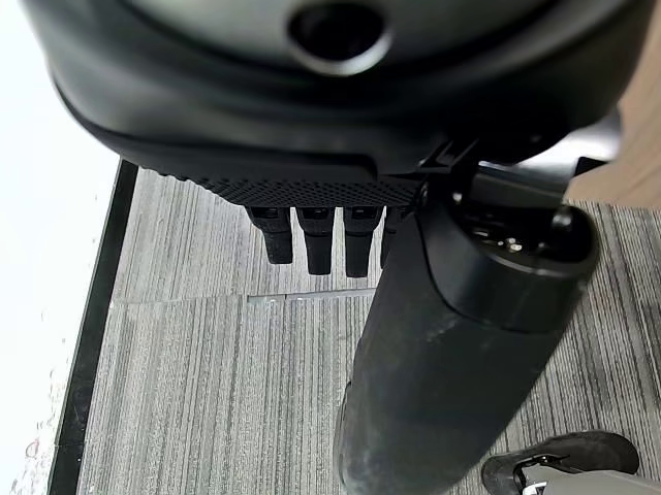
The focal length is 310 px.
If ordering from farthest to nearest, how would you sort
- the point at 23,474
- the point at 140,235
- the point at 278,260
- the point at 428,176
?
1. the point at 140,235
2. the point at 23,474
3. the point at 278,260
4. the point at 428,176

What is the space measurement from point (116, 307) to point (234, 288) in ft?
0.70

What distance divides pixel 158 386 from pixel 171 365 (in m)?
0.04

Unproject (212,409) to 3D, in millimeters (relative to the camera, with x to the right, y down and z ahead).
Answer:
(-199, 228, 472)

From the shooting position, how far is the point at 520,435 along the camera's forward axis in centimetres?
41.2

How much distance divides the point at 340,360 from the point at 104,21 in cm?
46.2

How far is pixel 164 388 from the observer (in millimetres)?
490

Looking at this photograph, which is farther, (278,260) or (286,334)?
(286,334)

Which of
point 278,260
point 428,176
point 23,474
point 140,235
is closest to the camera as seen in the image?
point 428,176

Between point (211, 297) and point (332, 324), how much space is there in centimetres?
21.2

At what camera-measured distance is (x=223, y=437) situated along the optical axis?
458 millimetres

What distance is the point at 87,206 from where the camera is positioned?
1.804ft

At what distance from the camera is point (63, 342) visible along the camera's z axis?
494 mm

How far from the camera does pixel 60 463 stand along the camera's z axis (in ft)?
1.50

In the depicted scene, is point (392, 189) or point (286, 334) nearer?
point (392, 189)

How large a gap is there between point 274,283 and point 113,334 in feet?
0.94

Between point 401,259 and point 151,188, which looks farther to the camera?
point 151,188

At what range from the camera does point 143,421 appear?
47.9 cm

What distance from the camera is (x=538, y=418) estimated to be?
0.41m

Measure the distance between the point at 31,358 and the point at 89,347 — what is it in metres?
0.07

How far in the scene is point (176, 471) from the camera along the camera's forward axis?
452 mm

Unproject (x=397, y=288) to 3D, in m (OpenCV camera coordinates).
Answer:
(0.010, 0.006, 0.062)

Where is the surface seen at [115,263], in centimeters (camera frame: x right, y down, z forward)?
(-41.5, 0.9, 56.8)
